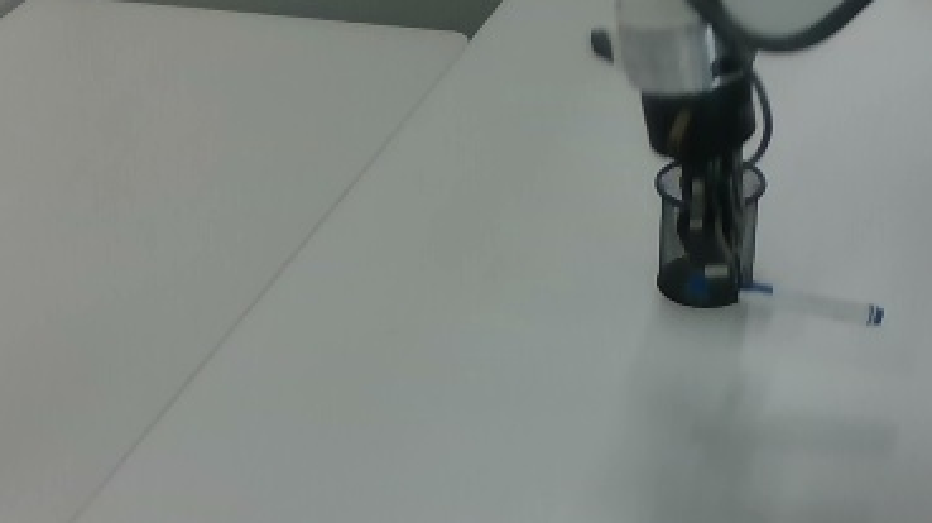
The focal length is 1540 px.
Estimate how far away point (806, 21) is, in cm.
87.5
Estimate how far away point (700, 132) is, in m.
1.04
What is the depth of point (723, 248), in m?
1.07
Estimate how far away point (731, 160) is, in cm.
109.2
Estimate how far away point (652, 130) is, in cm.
105.9
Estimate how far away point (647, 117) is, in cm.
105.8
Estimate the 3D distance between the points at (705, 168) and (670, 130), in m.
0.04
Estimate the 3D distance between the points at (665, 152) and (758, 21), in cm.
18.7
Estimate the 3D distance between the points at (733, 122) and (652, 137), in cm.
5.7
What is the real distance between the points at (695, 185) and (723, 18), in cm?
17.8
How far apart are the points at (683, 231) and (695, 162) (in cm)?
4.7
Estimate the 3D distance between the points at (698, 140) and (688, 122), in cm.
1.5
